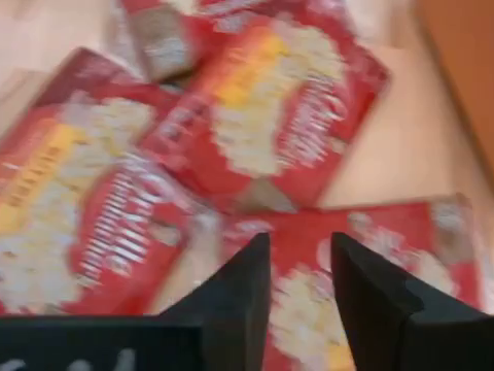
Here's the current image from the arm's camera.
Estimate the red packet @ [252, 138]'s real width, not how big it looks in the image.
[a] 16 centimetres
[b] 11 centimetres
b
Camera distance of the red packet @ [252, 138]?
[a] 4 centimetres
[b] 21 centimetres
[c] 10 centimetres
b
